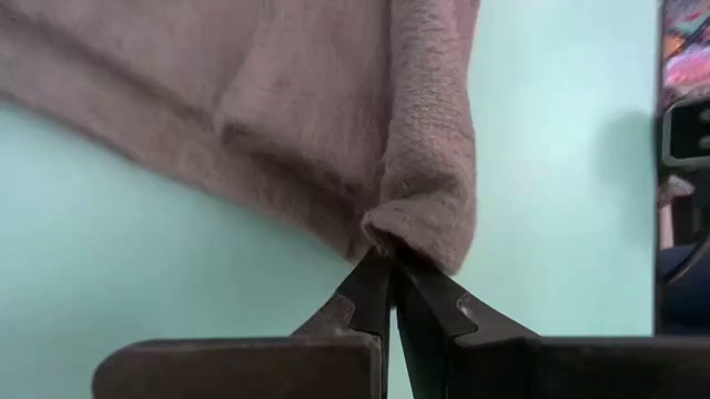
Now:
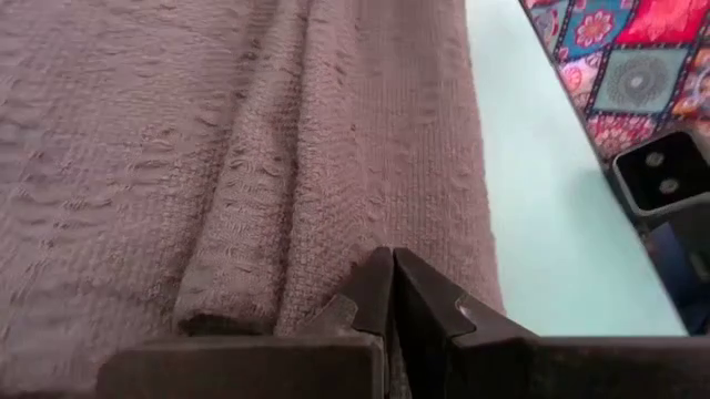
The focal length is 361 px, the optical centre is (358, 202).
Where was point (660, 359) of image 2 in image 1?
on the gripper
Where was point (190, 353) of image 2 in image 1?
on the gripper
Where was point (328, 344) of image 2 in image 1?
on the gripper
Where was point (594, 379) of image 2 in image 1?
on the gripper
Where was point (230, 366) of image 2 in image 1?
on the gripper
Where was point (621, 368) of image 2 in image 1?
on the gripper
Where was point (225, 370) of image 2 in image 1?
on the gripper
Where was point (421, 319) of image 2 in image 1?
on the gripper
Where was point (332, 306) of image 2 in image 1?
on the gripper
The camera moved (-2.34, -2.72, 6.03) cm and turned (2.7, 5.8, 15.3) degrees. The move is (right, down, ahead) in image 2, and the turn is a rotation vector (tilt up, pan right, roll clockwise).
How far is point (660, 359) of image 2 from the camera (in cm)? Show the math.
Same point in image 1: it moves with the camera, so can't triangulate
Depth by eye ≈ 3.5 cm
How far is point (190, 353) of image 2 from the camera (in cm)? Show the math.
Same point in image 1: it moves with the camera, so can't triangulate
Depth by eye ≈ 3.5 cm
